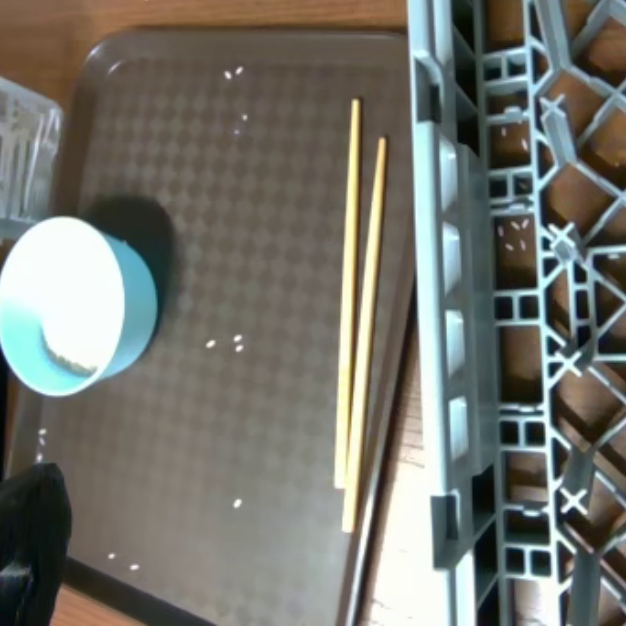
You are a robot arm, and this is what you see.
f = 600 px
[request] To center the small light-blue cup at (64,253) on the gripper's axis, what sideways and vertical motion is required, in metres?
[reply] Move the gripper 0.229 metres left and 0.080 metres down.
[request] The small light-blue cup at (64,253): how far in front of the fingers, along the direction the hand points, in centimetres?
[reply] Approximately 32.7 centimetres.
